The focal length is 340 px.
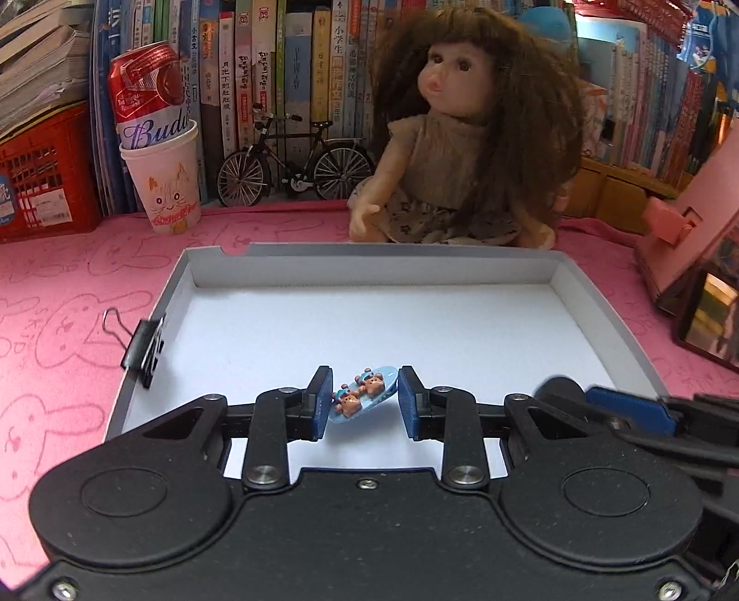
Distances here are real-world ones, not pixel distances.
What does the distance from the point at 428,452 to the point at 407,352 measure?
6.6 centimetres

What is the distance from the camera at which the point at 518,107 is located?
207 millimetres

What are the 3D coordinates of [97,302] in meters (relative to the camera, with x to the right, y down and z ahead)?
(-0.217, 0.008, 0.214)

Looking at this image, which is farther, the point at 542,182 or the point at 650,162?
the point at 650,162

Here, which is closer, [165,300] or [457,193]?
[165,300]

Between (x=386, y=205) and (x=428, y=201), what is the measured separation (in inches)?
1.48

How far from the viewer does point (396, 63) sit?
0.822 ft

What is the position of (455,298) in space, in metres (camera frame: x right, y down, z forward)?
(0.064, 0.004, 0.249)

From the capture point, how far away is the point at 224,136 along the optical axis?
12.65 inches

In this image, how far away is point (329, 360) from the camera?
19.7 cm

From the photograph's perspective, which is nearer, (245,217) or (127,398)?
(127,398)

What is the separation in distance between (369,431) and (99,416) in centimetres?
15.7

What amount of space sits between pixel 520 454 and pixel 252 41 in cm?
38.7

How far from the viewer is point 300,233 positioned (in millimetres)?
309

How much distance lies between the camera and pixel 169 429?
0.253 feet

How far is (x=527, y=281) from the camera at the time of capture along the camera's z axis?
0.27m

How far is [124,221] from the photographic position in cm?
30.9

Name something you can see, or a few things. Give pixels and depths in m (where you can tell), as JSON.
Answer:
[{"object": "model bicycle", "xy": [296, 162], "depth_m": 0.342}, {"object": "paper cup", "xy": [165, 185], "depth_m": 0.258}, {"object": "black binder clip", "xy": [146, 354], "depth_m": 0.145}, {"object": "shallow white box lid", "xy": [370, 266], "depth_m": 0.242}, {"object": "doll", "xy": [467, 139], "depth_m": 0.255}, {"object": "red crate", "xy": [42, 185]}]
